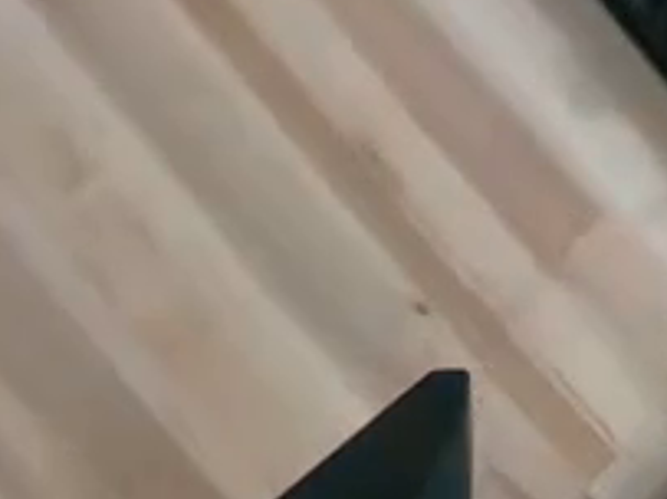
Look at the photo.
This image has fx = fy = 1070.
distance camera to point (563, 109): 16.9 in
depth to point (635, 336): 16.5 in
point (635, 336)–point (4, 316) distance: 9.3 in
